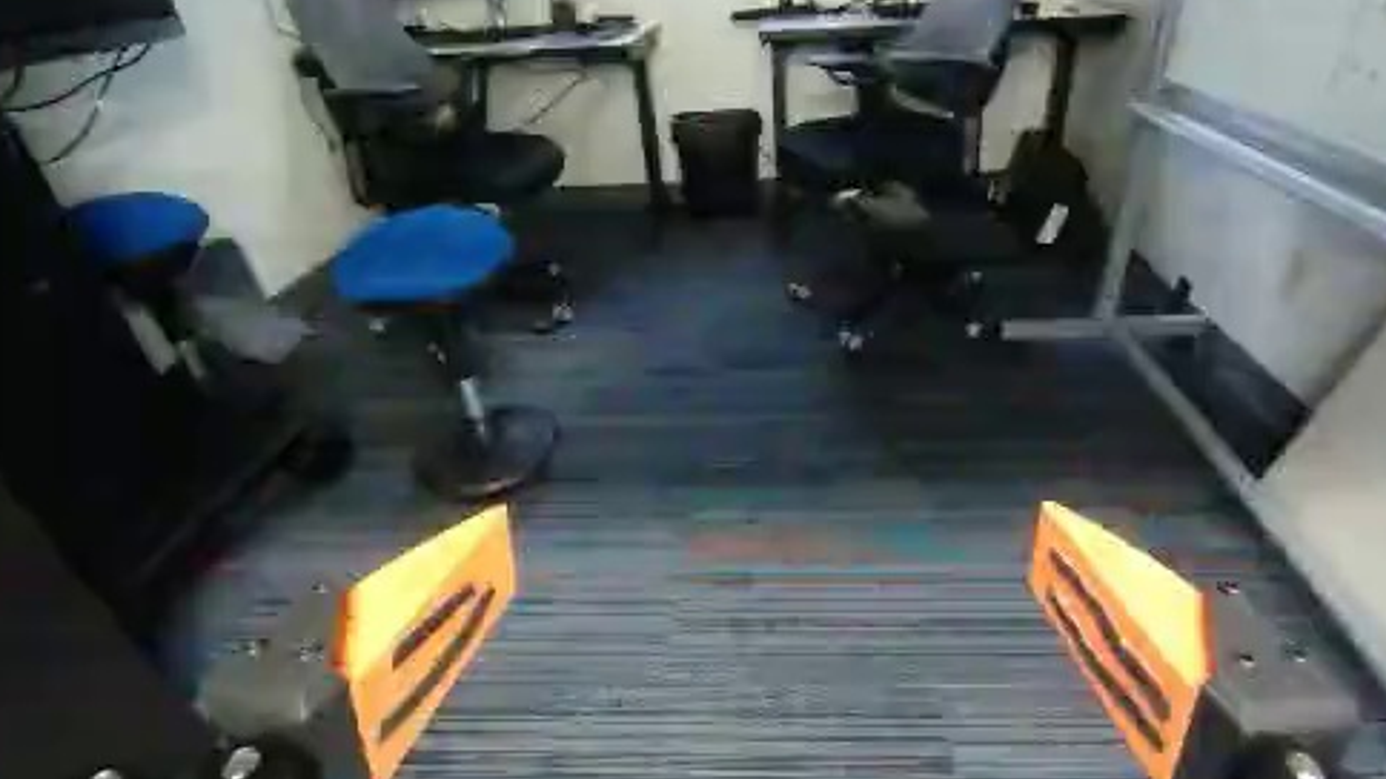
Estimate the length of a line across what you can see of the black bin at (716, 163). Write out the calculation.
True size ~ 33.0 cm
Endpoints: (680, 163), (757, 163)
Size in the image = 757 - 680 = 77 px
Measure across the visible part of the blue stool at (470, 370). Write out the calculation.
True size ~ 60.9 cm
Endpoints: (402, 213), (519, 484)
Size in the image = sqrt((519 - 402)**2 + (484 - 213)**2) = 295 px
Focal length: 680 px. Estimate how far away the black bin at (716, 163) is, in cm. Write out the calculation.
Distance = focal length * true size / size in the image = 680 * 33.0 / 77 = 291.4 cm
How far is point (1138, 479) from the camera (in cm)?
146.2
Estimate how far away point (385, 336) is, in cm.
217.9
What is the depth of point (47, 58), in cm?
120.7
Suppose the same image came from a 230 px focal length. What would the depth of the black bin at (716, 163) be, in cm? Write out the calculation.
Distance = focal length * true size / size in the image = 230 * 33.0 / 77 = 98.6 cm
